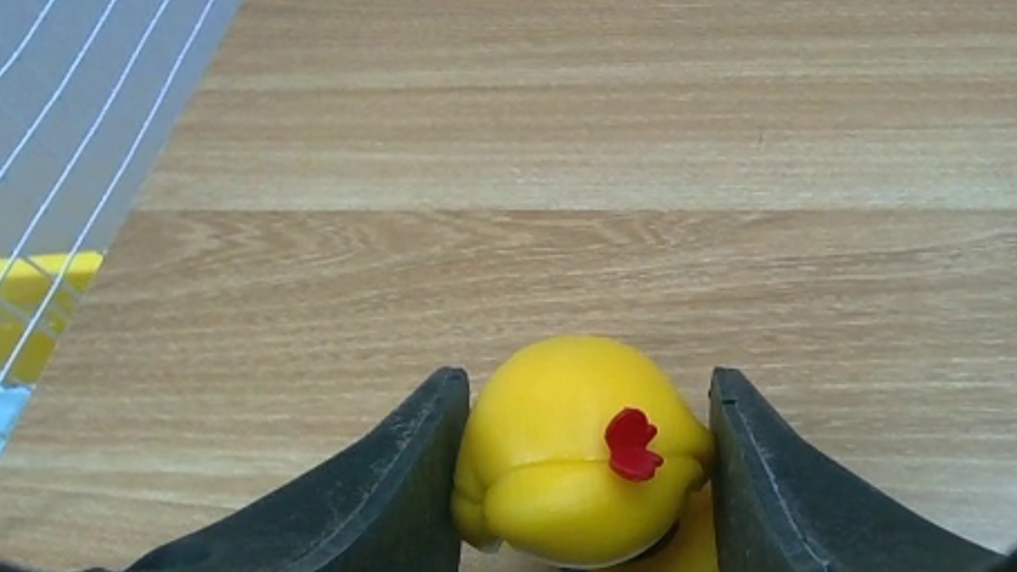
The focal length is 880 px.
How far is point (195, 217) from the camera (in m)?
0.225
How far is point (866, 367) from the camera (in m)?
0.168
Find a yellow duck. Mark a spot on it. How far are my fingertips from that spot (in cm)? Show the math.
Where the fingertips would meet: pixel (591, 393), depth ~ 14.9 cm
Yellow duck: pixel (584, 461), depth ~ 11.9 cm
Forward = object depth - fingertip depth = 11.9 - 14.9 = -3.0 cm
Right of the fingertips ~ 0.0 cm
Down from the fingertips ~ 0.5 cm
Total distance = sqrt(forward**2 + right**2 + down**2) = sqrt((-3.0)**2 + 0.0**2 + 0.5**2) = 3.0 cm
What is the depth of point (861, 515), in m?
0.085
